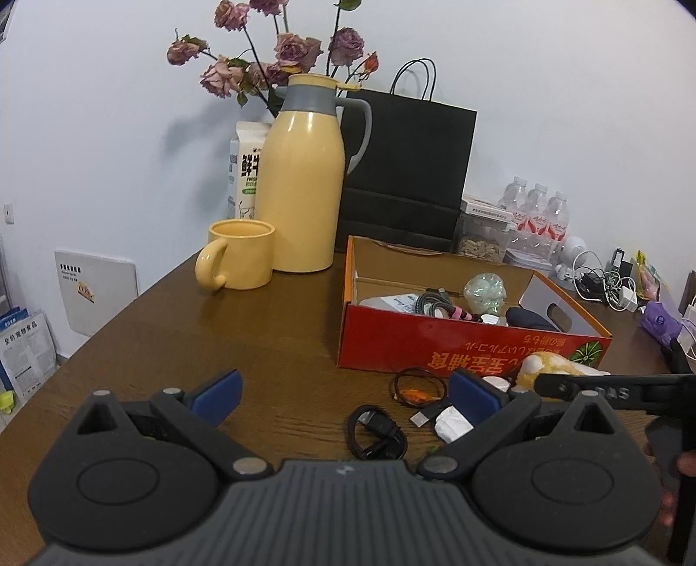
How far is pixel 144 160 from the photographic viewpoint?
2.271ft

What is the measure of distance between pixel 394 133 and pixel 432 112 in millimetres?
85

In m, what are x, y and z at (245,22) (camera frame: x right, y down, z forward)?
(-0.187, -0.498, 0.427)

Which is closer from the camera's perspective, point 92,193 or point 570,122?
point 570,122

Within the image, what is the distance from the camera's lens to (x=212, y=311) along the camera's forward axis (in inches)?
14.62

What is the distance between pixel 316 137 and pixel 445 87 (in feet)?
1.26

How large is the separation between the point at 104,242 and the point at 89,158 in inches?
10.68

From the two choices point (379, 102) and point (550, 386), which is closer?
point (550, 386)

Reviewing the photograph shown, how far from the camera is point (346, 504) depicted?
0.159ft

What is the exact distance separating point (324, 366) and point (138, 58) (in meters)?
0.92

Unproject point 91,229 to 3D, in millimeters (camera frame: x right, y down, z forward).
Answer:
(-800, -194, 775)

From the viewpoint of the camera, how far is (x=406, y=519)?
4.4 cm

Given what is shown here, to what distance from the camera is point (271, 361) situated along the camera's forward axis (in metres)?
0.31

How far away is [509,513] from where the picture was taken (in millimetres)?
41

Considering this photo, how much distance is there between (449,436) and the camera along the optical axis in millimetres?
232

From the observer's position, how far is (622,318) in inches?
22.24

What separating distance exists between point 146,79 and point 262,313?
754 millimetres

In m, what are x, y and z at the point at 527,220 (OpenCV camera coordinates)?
(0.420, -0.164, 0.654)

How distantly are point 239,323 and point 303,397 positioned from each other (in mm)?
134

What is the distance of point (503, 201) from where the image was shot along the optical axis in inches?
26.78

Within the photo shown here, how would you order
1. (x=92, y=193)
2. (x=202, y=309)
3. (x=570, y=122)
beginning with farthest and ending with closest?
(x=92, y=193)
(x=570, y=122)
(x=202, y=309)

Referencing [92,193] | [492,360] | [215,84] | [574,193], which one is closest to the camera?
[492,360]

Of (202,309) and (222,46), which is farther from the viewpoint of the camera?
(222,46)
